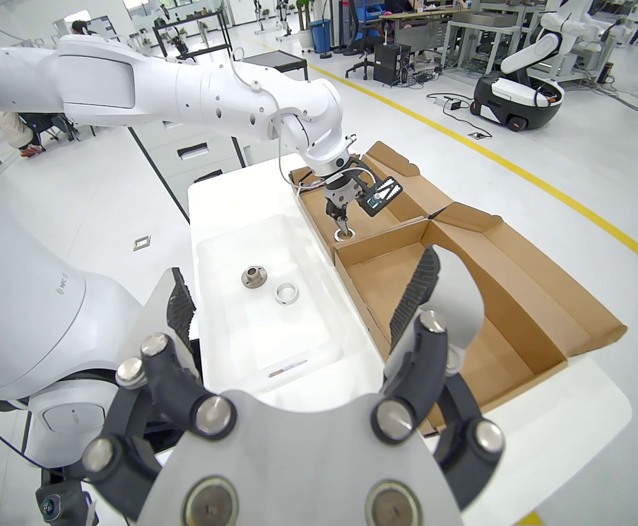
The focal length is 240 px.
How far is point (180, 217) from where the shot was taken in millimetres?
1800

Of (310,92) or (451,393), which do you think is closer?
(451,393)

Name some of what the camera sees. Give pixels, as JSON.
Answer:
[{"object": "ring", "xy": [346, 234]}]

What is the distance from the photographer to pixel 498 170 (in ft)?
5.688

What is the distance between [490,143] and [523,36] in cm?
221.8

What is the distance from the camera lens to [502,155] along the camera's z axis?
1845 mm

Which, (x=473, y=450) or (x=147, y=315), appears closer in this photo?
(x=473, y=450)

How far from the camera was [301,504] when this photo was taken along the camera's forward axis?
44 millimetres

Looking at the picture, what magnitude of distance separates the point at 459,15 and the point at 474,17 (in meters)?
0.254

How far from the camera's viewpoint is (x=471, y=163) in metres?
1.834

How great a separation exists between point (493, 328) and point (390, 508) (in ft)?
1.545

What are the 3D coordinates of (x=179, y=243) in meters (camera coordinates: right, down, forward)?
(-0.863, -0.057, 1.612)

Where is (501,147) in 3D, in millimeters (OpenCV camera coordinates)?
(1634, -884, 1920)

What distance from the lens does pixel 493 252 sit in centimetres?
50.7

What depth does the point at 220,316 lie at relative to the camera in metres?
0.478

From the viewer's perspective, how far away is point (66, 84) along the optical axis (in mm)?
261

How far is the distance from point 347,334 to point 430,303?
14.44 inches

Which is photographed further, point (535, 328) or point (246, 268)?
point (246, 268)
